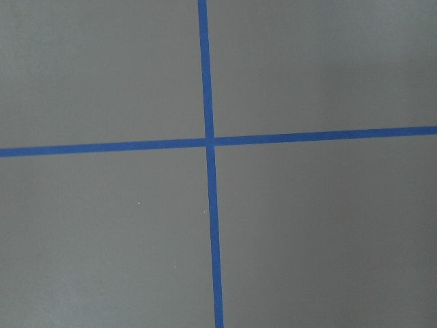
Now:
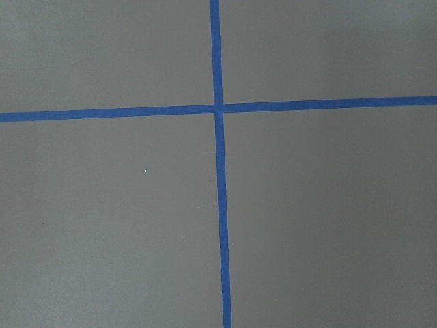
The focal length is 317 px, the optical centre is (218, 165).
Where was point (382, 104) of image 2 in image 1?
[370, 136]
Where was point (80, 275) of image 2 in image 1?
[75, 307]
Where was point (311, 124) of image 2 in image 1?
[301, 155]
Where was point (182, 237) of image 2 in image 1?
[176, 268]
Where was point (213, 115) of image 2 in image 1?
[204, 148]
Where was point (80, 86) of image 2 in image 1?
[75, 122]
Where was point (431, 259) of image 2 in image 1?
[422, 287]
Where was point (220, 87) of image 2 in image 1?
[211, 121]
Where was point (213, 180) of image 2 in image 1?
[205, 212]
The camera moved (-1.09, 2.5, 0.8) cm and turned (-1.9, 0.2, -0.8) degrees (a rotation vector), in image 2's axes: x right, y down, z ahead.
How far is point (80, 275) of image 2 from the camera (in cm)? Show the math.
Match in image 1: (75, 307)
Lens distortion: small
With the camera's turn undone = (75, 307) rotated by (1.9, -0.2, 0.8) degrees = (74, 293)
Parallax in y = 293 - 275 = 18 px
Pixels from centre = 293 - 165 = 128 px
Depth = (focal length * move down - pixels from centre * move ahead) / parallax = (317 * 2.5 - 128 * 0.8) / 18 = (792.5 - 102.4) / 18 = 690.1 / 18 = 38.3 cm
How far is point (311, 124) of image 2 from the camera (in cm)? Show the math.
Match in image 1: (301, 155)
Lens distortion: small
With the camera's turn undone = (301, 155) rotated by (1.9, -0.2, 0.8) degrees = (300, 146)
Parallax in y = 146 - 124 = 22 px
Pixels from centre = 146 - 165 = -19 px
Depth = (focal length * move down - pixels from centre * move ahead) / parallax = (317 * 2.5 - (-19) * 0.8) / 22 = (792.5 - (-15.2)) / 22 = 807.7 / 22 = 36.7 cm
